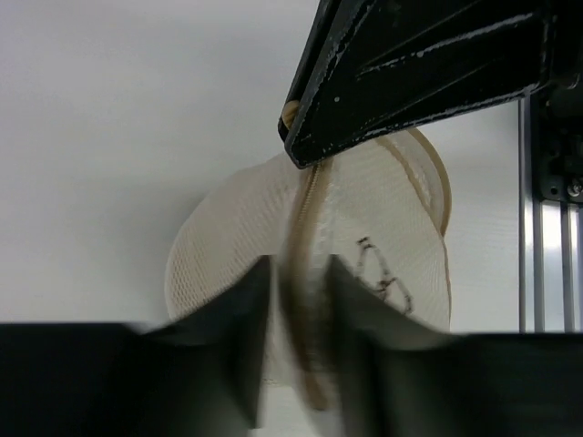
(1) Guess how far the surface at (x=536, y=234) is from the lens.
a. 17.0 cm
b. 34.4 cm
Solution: b
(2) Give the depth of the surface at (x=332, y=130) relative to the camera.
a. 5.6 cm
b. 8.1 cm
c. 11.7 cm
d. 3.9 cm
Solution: c
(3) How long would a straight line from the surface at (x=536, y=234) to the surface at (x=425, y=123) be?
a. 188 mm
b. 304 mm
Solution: b
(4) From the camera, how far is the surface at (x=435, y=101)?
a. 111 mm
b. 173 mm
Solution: a
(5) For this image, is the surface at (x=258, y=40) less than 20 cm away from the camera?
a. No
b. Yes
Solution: a
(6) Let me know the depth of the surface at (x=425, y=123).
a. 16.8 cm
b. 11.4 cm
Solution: b
